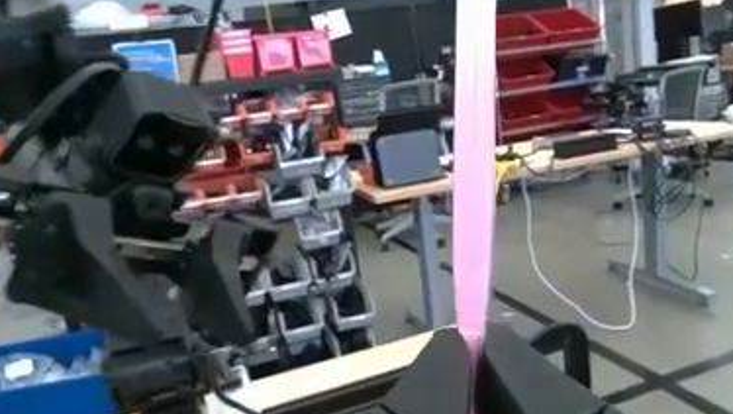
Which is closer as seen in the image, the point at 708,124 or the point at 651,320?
the point at 651,320

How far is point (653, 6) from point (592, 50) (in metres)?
0.835

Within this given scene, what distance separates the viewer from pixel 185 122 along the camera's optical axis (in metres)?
0.352

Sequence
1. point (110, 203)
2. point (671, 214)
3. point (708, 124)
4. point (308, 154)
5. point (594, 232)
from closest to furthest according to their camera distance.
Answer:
point (110, 203), point (308, 154), point (708, 124), point (671, 214), point (594, 232)

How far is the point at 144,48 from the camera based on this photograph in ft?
6.988

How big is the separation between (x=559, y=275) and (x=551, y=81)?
74.89 inches

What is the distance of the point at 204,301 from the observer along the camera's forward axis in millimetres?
350

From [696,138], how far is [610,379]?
1188 mm

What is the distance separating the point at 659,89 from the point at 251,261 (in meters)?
3.523

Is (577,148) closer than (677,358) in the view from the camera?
No

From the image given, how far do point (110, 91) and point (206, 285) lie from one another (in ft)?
0.387

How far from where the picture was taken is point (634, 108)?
3.512m

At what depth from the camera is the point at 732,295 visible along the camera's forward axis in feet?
9.363

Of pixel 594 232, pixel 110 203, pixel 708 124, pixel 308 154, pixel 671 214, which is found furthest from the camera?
pixel 594 232

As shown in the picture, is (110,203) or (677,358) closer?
(110,203)

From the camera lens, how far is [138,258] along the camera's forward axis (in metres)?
0.357

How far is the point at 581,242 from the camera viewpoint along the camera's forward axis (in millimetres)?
4008

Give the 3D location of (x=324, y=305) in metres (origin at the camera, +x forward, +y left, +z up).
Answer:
(2.422, 0.157, -0.378)

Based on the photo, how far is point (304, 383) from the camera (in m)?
0.745

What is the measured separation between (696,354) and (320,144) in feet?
5.507

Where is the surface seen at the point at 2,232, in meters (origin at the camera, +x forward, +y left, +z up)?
(0.300, 0.166, -0.012)

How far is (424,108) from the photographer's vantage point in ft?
8.297

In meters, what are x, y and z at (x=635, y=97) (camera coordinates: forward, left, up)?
(3.514, -1.528, 0.620)
